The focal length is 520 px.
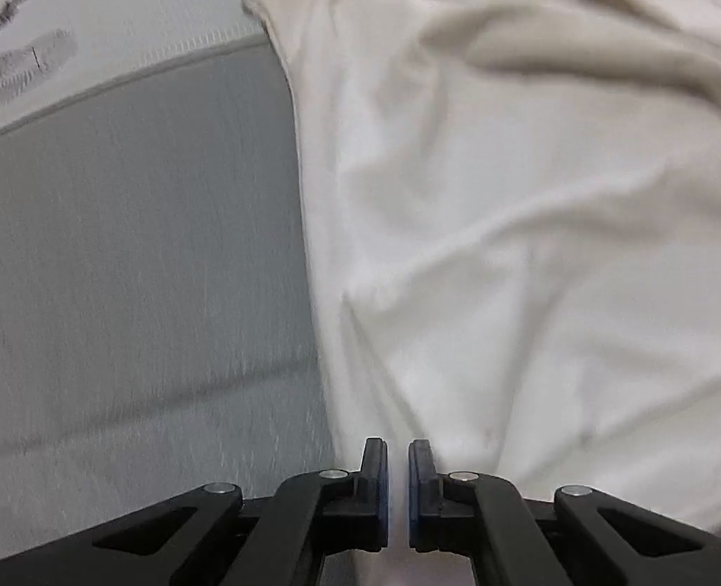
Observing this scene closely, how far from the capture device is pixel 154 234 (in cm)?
24.8

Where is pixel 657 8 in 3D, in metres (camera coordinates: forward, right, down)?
(0.279, 0.198, -0.201)

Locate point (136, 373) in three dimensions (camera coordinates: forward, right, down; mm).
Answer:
(223, -103, 35)

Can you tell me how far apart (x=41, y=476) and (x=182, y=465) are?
2.98 inches

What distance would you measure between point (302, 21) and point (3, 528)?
333mm

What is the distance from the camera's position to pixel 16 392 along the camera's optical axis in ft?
0.71

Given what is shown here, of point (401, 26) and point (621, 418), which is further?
point (401, 26)

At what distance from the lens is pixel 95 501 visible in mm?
201

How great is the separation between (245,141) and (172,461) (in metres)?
0.16

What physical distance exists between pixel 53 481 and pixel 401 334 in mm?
176

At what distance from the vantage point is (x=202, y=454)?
0.21 metres

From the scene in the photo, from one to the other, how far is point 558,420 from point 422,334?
0.213ft

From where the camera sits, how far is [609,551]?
0.218ft

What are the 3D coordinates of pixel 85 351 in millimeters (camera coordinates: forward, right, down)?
(226, -132, 26)

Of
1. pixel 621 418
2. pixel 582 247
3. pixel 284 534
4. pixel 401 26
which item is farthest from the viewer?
pixel 401 26

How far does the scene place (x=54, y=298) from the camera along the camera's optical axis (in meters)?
0.23

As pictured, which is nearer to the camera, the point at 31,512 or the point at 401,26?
the point at 31,512

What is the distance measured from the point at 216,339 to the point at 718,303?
24.0 centimetres

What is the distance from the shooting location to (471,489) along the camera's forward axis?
0.326 ft

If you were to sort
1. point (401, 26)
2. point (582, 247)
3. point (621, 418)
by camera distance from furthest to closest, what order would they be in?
point (401, 26) → point (582, 247) → point (621, 418)

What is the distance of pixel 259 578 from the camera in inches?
2.51

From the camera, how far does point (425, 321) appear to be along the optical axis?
8.21 inches
